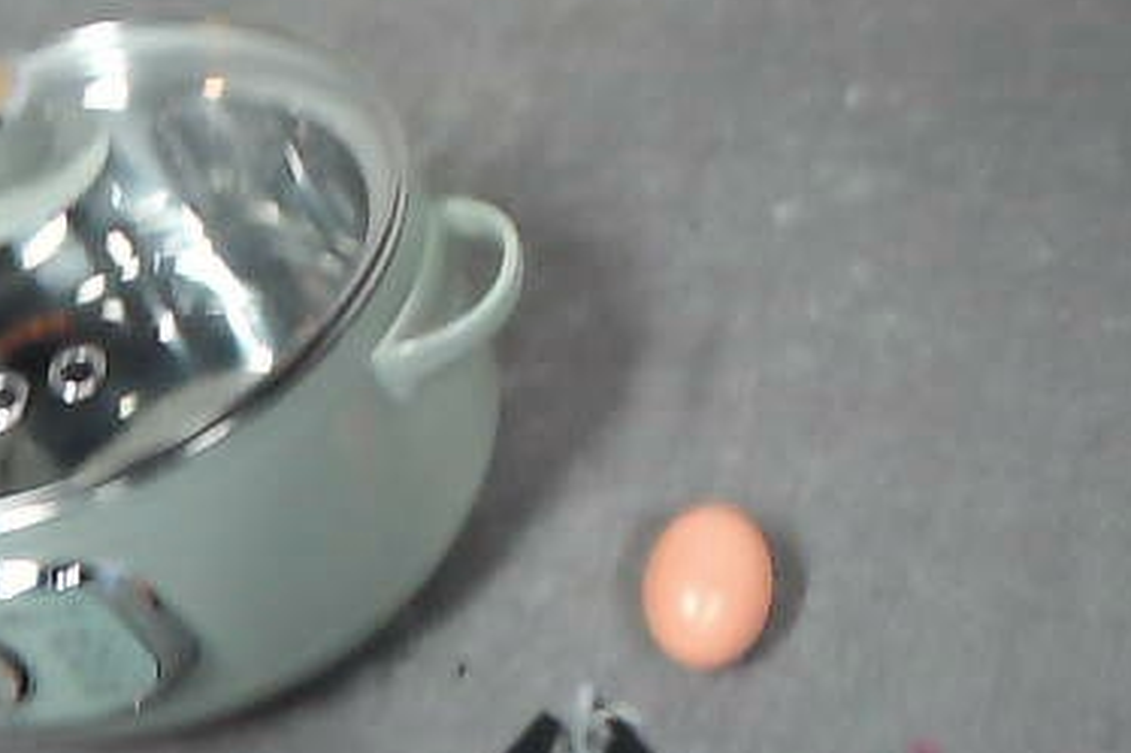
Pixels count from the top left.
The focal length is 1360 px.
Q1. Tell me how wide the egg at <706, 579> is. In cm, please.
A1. Roughly 4.3 centimetres.

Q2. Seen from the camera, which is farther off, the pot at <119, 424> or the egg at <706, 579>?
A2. Probably the pot.

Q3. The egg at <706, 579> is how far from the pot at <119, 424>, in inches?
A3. 9.6 inches or so.

